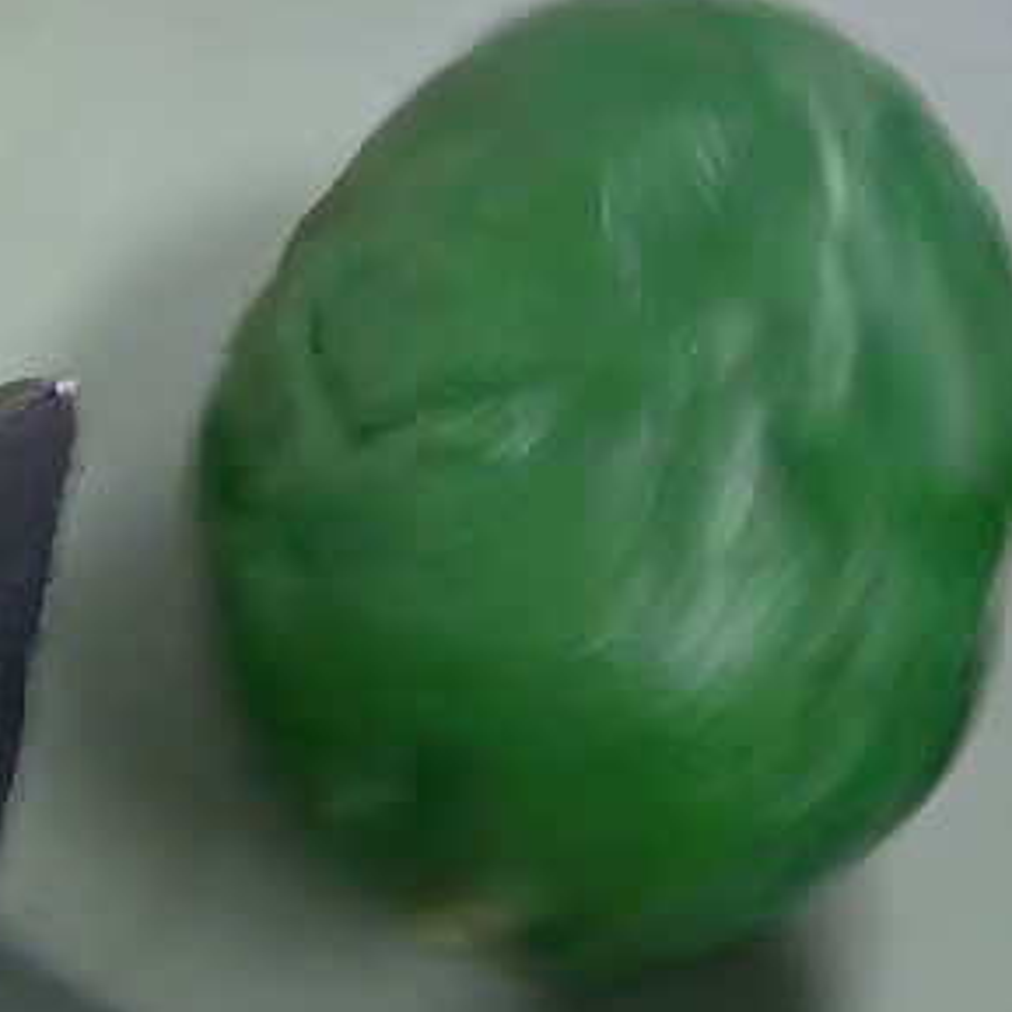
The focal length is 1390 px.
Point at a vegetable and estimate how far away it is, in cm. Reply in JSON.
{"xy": [628, 456], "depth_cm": 7.5}
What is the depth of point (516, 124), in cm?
8.6
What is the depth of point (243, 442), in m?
0.08
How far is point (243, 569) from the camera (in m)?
0.08
